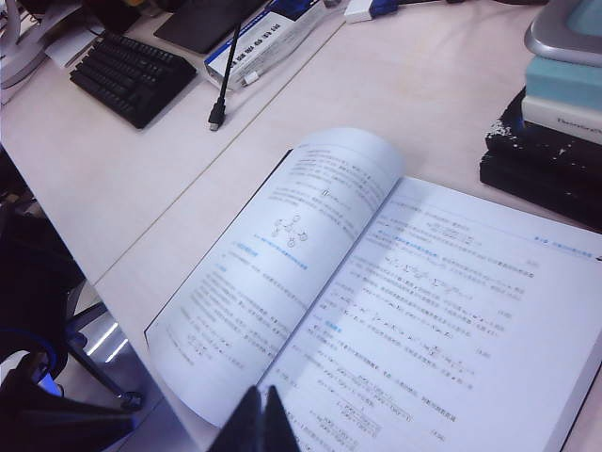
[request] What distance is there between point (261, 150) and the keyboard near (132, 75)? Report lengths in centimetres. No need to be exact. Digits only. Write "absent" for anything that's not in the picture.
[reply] 37
